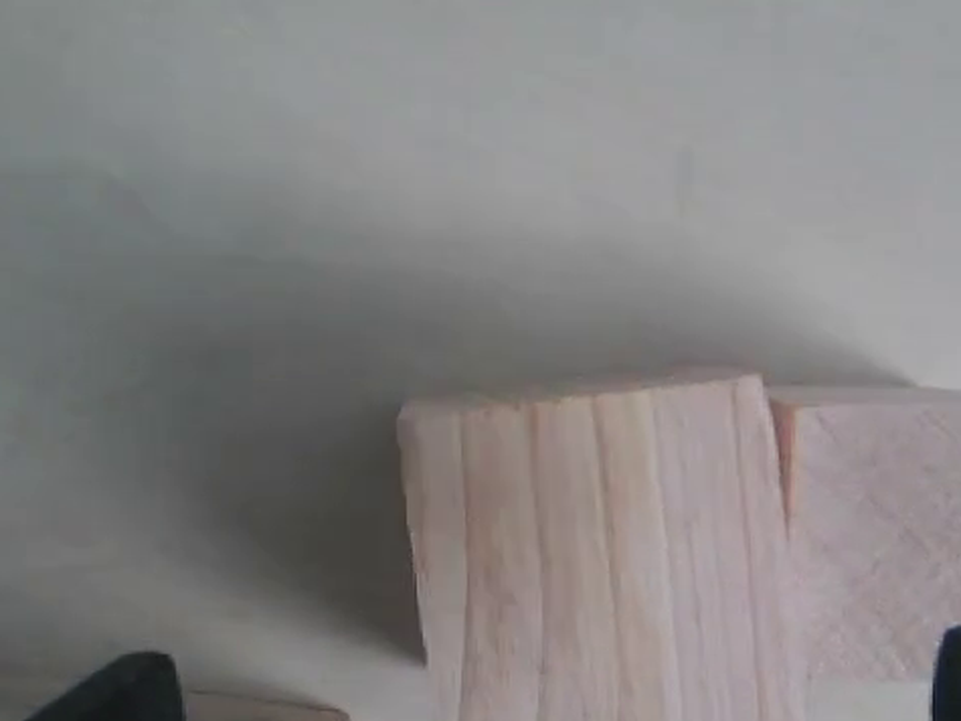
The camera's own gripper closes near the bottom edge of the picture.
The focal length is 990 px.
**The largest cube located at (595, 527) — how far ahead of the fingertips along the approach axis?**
0.039 m.

